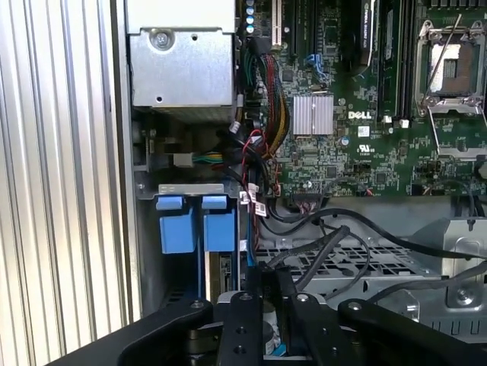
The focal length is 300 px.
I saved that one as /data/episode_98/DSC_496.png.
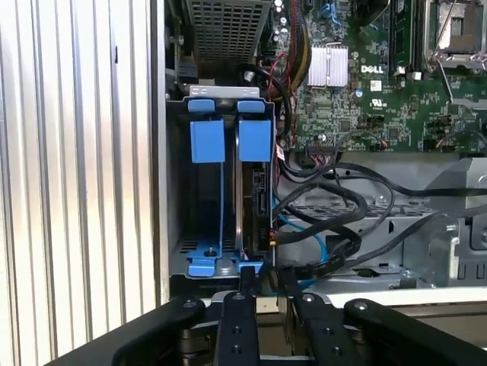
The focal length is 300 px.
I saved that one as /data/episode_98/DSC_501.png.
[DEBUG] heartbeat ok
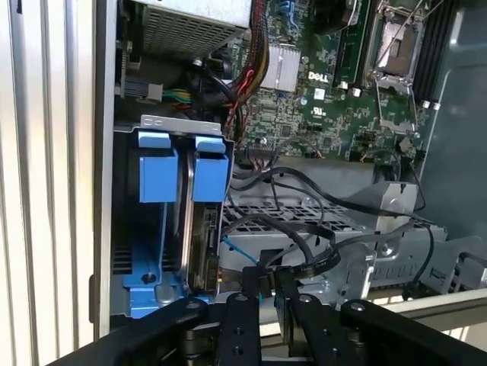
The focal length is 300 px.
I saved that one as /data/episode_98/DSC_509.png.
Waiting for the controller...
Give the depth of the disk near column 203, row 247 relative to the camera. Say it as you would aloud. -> eight inches
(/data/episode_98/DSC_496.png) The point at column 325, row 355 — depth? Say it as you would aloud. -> three inches
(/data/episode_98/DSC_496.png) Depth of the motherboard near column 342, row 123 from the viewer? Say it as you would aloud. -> thirteen inches
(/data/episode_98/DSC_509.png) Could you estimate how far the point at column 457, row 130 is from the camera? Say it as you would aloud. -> fifteen inches
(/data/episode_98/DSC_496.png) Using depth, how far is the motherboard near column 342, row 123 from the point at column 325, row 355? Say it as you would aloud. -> twelve inches
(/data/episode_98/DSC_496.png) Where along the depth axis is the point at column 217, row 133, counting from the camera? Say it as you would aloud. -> twelve inches
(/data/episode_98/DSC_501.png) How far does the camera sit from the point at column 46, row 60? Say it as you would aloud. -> thirteen inches
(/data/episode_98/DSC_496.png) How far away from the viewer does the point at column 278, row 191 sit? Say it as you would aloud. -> fourteen inches
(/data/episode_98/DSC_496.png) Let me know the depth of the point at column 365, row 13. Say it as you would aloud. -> ten inches
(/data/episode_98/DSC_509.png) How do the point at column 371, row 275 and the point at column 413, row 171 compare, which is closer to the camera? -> the point at column 371, row 275
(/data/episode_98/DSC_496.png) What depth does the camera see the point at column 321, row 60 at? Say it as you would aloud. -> thirteen inches
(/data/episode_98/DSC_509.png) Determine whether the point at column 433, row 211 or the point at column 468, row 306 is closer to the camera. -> the point at column 468, row 306
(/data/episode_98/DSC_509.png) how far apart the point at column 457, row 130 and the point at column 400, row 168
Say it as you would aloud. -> three inches
